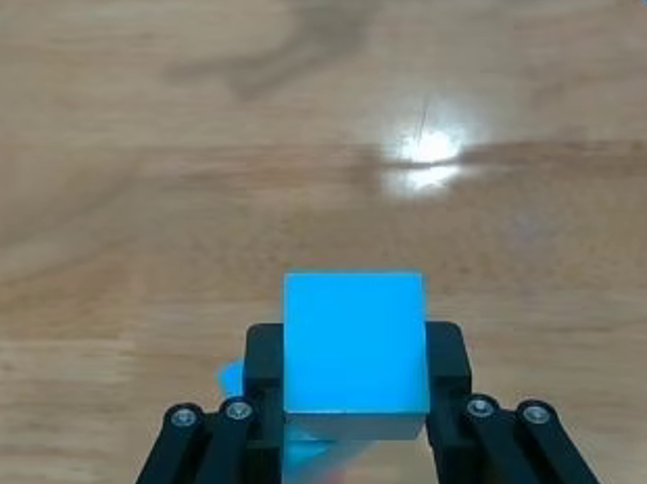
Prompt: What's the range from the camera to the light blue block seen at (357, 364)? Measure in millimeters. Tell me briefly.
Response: The light blue block seen at (357, 364) has a depth from the camera of 164 mm.

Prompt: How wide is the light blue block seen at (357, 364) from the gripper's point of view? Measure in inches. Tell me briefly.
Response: The real width of the light blue block seen at (357, 364) is roughly 1 in.

